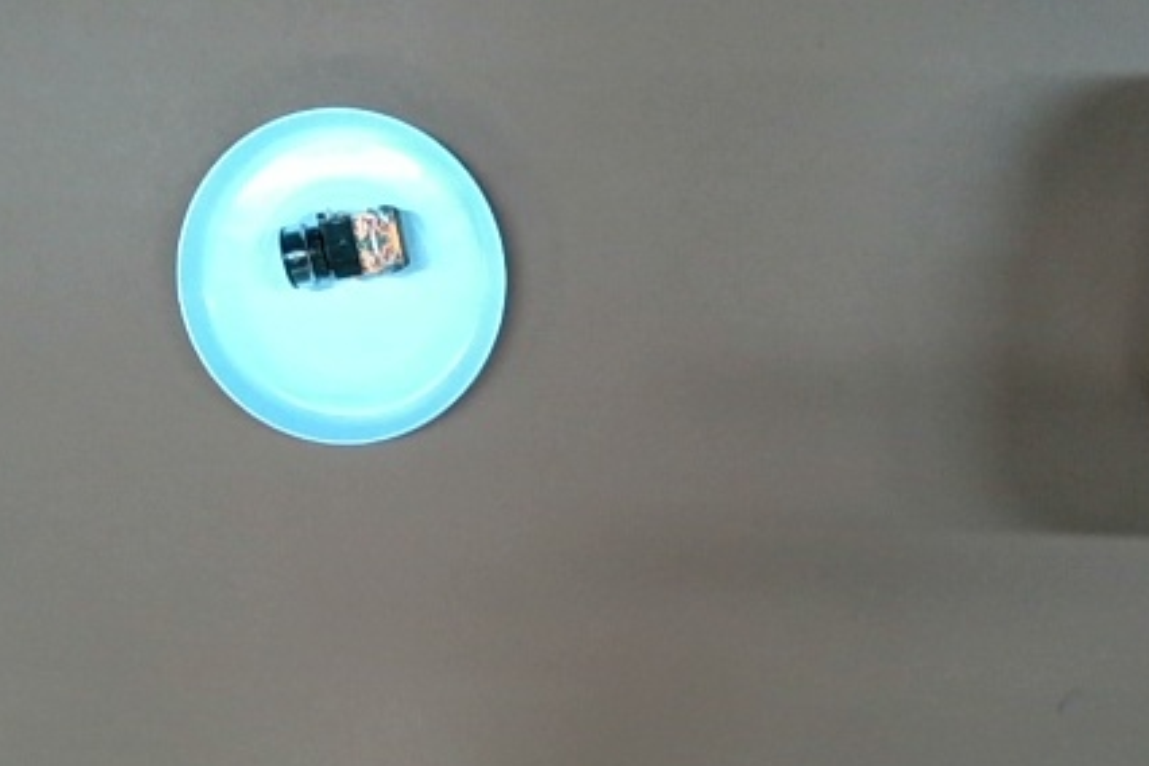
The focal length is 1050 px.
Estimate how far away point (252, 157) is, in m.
0.579
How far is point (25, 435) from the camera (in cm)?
63.4
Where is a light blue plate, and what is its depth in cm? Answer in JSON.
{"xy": [349, 362], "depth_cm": 61.1}
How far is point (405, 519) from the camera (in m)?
0.636
